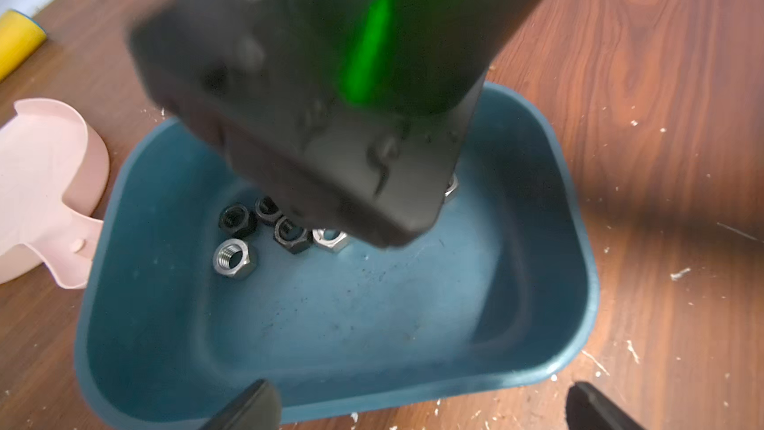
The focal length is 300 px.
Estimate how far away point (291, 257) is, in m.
0.215
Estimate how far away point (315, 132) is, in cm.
6.2
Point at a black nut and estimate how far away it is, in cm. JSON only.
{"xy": [238, 222], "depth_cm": 21.8}
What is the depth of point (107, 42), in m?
0.299
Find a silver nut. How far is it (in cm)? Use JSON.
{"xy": [235, 269], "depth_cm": 20.1}
